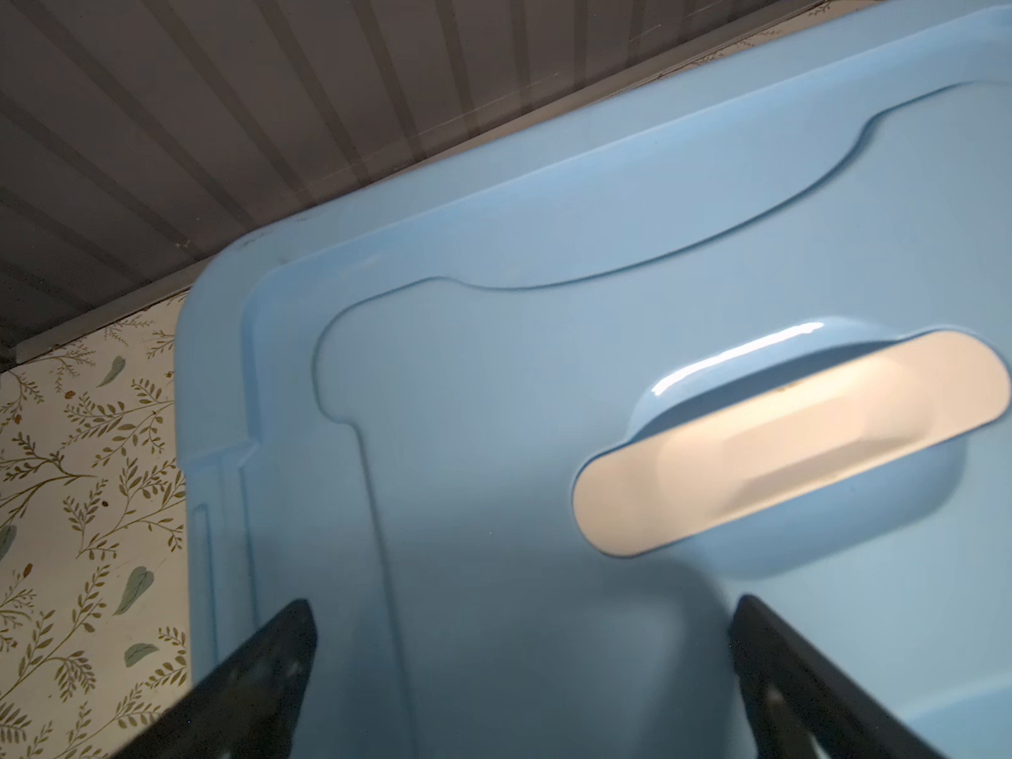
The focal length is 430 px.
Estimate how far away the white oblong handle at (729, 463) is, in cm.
11.0
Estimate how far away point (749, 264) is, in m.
0.13
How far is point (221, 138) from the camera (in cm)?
33.0
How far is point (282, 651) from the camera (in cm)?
8.2
